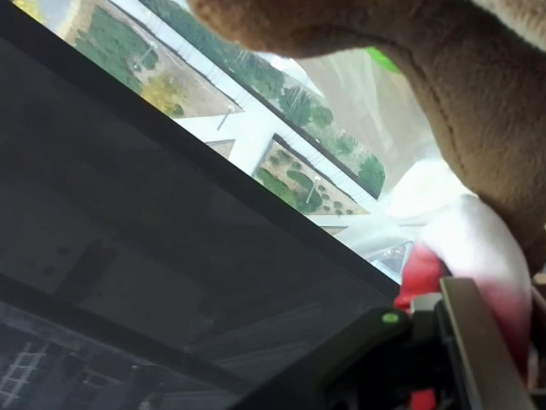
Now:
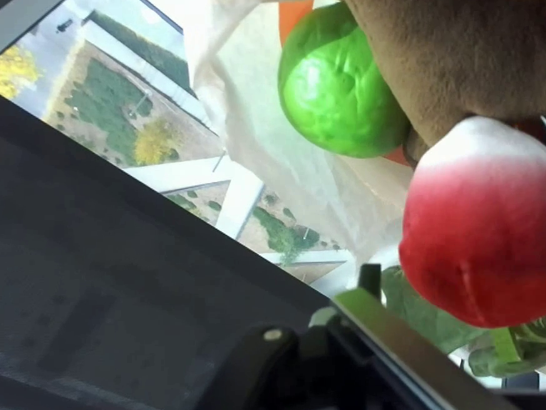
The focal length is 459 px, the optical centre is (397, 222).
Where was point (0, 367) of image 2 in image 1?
[19, 297]
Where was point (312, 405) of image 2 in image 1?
on the gripper
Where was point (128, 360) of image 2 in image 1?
[141, 299]
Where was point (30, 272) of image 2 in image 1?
[48, 207]
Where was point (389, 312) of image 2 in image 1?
on the gripper
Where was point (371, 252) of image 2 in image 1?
[405, 165]
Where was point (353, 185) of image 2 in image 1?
[395, 101]
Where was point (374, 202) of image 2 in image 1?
[413, 119]
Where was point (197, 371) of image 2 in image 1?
[207, 314]
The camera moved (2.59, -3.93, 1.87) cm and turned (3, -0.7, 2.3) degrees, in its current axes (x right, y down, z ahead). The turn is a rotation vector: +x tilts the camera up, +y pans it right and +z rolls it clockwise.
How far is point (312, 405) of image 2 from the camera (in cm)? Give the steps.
Same point in image 1: it moves with the camera, so can't triangulate
Estimated depth ≈ 11.3 cm
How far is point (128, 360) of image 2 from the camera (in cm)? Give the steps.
Same point in image 1: (141, 299)
Lens distortion: small
Corrected for the turn = (141, 299) rotated by (-3, 0.7, -2.3) degrees = (149, 334)
Parallax in y = 334 − 360 = -26 px
Pixels from centre = 334 − 222 = 112 px
Depth = (focal length × move down − pixels from centre × move ahead) / parallax = (459 × (-3.93) − 112 × 1.87) / (-26) = (-1803.87 − 209.44) / (-26) = -2013.31 / (-26) = 77.4 cm
